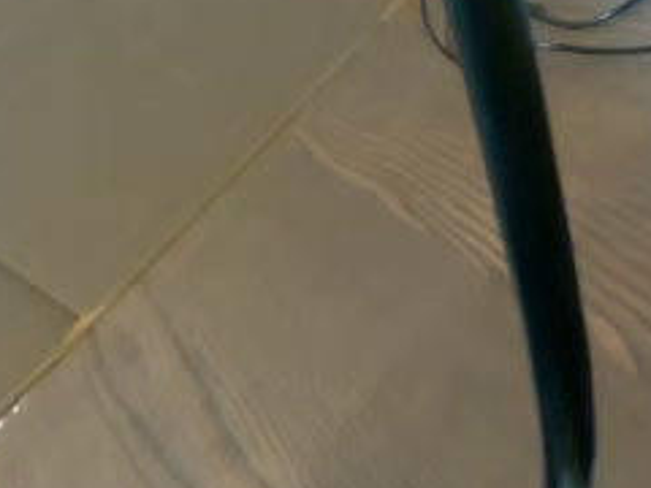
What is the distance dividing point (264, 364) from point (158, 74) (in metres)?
0.30

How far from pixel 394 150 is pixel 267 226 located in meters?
0.13

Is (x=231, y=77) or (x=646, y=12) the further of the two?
(x=231, y=77)

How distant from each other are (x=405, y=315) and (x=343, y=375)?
0.183ft

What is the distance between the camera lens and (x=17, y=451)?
79.7 cm

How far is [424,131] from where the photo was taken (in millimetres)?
691

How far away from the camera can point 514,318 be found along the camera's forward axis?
49.8 centimetres

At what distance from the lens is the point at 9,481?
77.5 cm

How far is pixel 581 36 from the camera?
24.91 inches

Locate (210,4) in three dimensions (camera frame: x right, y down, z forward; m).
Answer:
(-0.095, -0.204, 0.802)

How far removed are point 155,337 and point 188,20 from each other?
0.895 ft

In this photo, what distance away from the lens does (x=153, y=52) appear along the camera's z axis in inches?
31.46

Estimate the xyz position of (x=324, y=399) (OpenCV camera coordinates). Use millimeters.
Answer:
(0, 100, 563)

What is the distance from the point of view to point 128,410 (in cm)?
71.5

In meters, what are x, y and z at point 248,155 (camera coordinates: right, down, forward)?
(-0.069, -0.081, 0.862)

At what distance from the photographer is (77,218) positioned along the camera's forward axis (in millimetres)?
822

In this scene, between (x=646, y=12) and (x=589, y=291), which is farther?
(x=646, y=12)

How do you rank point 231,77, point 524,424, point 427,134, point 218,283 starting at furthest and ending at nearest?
1. point 231,77
2. point 218,283
3. point 427,134
4. point 524,424

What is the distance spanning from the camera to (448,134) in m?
0.67

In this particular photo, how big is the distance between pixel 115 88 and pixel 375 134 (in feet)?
0.75

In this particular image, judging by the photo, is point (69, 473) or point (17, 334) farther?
point (17, 334)

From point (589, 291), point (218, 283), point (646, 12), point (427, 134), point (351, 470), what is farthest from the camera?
point (218, 283)

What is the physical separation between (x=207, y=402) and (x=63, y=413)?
0.20 metres
